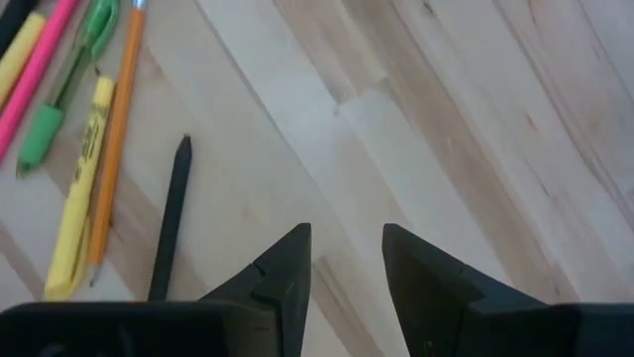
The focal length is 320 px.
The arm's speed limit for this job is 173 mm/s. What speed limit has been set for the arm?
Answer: 173 mm/s
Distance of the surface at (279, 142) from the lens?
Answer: 21.9 cm.
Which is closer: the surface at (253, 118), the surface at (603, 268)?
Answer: The surface at (253, 118).
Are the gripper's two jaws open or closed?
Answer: Open
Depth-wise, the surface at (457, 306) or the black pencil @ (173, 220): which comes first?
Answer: The surface at (457, 306).
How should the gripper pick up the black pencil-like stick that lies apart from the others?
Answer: Close the jaws gently across its narrow width near the middle, without pressing into the surface.
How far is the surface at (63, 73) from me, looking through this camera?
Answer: 19.2 cm.
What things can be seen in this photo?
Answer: Several pens and pencils in black, yellow, pink, green and orange on a pale wood-look surface, with black gripper jaws at the bottom.
